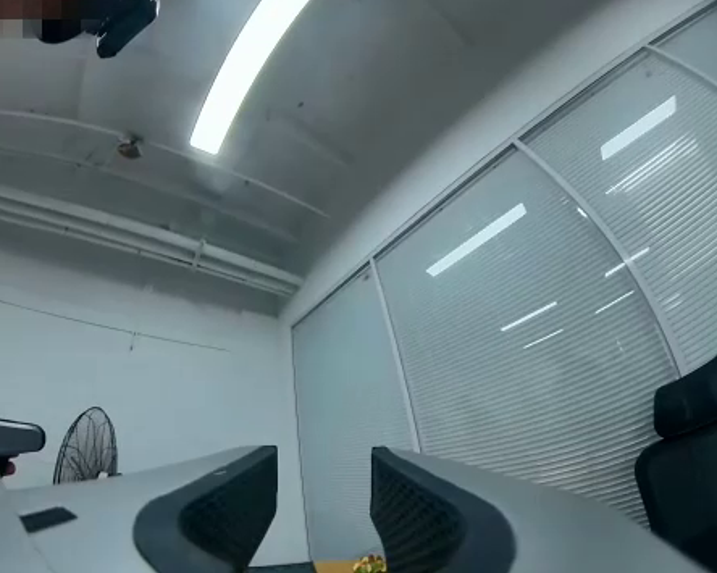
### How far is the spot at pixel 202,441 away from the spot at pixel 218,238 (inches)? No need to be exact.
About 80 inches

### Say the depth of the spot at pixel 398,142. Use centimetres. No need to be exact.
About 191 centimetres

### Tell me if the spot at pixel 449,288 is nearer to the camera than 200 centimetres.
Yes

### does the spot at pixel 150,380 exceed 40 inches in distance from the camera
Yes

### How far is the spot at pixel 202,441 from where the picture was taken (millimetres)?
About 1368 millimetres

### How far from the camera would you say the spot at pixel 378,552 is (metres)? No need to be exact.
About 0.86 metres

